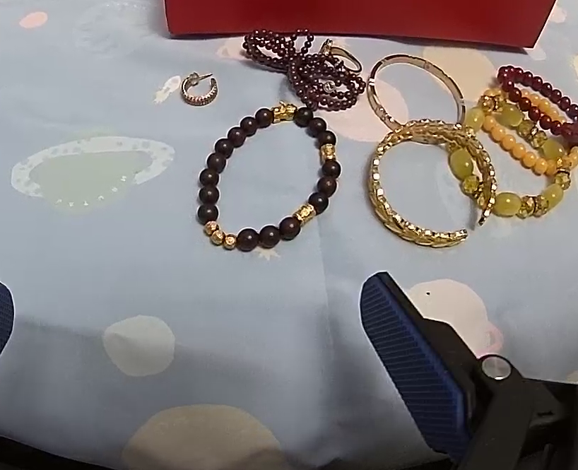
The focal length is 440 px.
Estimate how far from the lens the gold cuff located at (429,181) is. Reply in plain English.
It's 7.3 inches away.

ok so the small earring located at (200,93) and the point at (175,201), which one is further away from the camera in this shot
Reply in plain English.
The small earring located at (200,93), it's more distant.

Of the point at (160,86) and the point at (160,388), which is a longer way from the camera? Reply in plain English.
The point at (160,86) is the more distant one.

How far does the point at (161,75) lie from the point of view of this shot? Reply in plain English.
About 7.8 inches.

